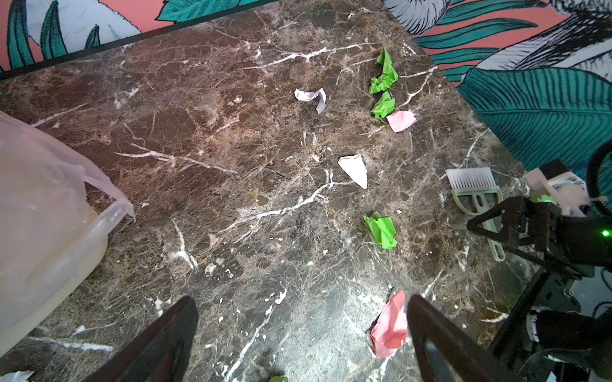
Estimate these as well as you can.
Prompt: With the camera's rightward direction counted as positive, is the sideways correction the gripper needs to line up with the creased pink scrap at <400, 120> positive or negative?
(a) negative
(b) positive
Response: (b) positive

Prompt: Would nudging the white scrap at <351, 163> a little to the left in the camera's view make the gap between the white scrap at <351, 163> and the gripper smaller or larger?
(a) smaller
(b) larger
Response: (a) smaller

